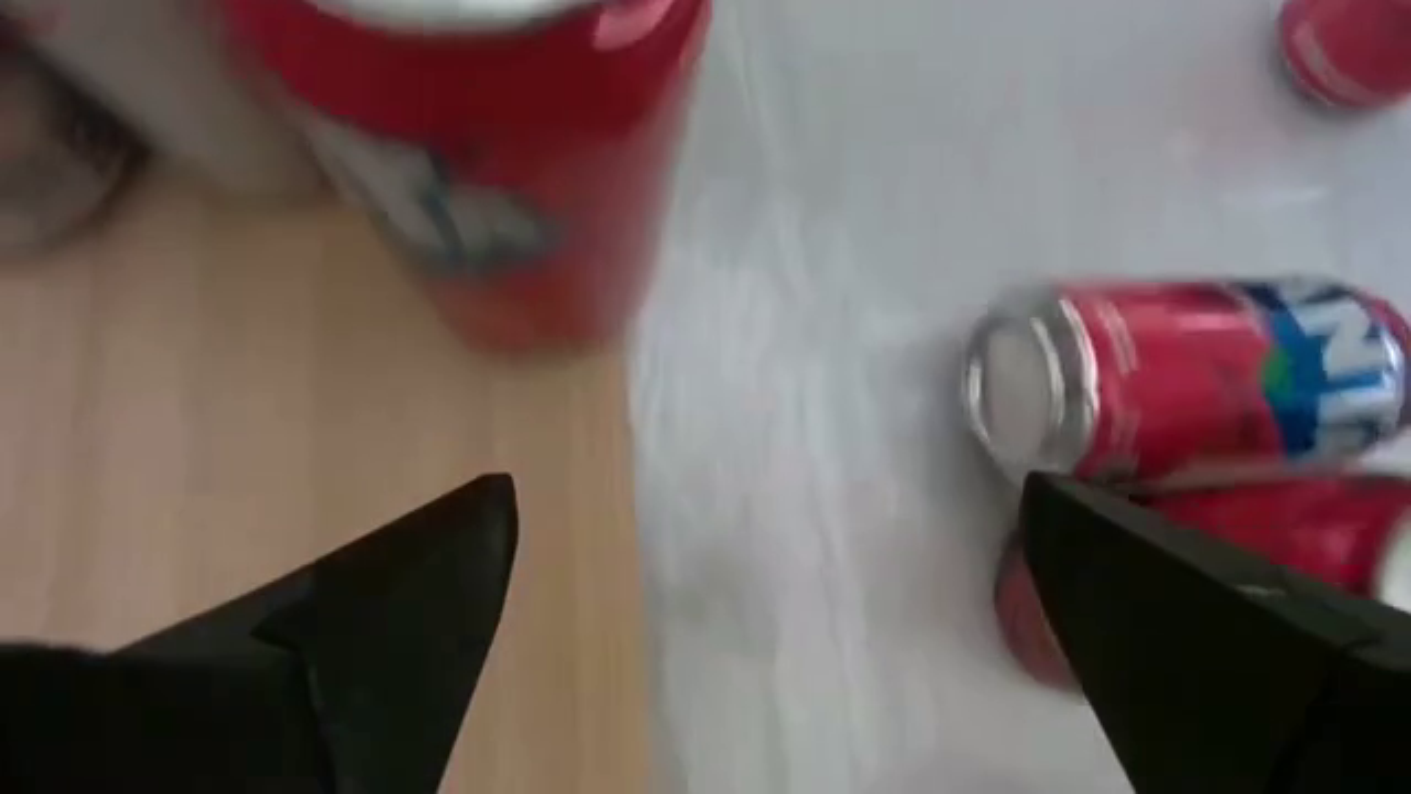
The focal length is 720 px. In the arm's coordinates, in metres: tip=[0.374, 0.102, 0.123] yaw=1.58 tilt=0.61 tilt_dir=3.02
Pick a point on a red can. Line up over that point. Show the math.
Red can: at (497, 109)
Where the gripper would land: (699, 550)
Offset right in the picture ≈ -0.038 m
Offset up in the picture ≈ 0.046 m
Picture right, in the arm's axes = (cos(yaw), sin(yaw)) = (cos(1.58), sin(1.58)) = (-0.009, 1.000)
Picture up, in the arm's axes = (-sin(yaw), cos(yaw)) = (-1.000, -0.009)
Move = offset right × picture right + offset up × picture up = -0.038 × (-0.009, 1.000) + 0.046 × (-1.000, -0.009) = (-0.046, -0.038) m
New position = tip + move = (0.374, 0.102) + (-0.046, -0.038) = (0.328, 0.064) m
Distance to move = √((-0.046)² + (-0.038)²) = 0.060 m
Lined up before moving (within 0.02 m)? 0.060 ≥ 0.02, so no
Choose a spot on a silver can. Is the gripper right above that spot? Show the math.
Silver can: at (67, 144)
Where the gripper would land: (699, 550)
Offset right in the picture ≈ -0.149 m
Offset up in the picture ≈ 0.085 m
Picture right, in the arm's axes = (cos(yaw), sin(yaw)) = (cos(1.58), sin(1.58)) = (-0.009, 1.000)
Picture up, in the arm's axes = (-sin(yaw), cos(yaw)) = (-1.000, -0.009)
Move = offset right × picture right + offset up × picture up = -0.149 × (-0.009, 1.000) + 0.085 × (-1.000, -0.009) = (-0.084, -0.150) m
New position = tip + move = (0.374, 0.102) + (-0.084, -0.150) = (0.290, -0.048) m
Distance to move = √((-0.084)² + (-0.150)²) = 0.172 m
Lined up (within 0.02 m)? 0.172 ≥ 0.02, so no
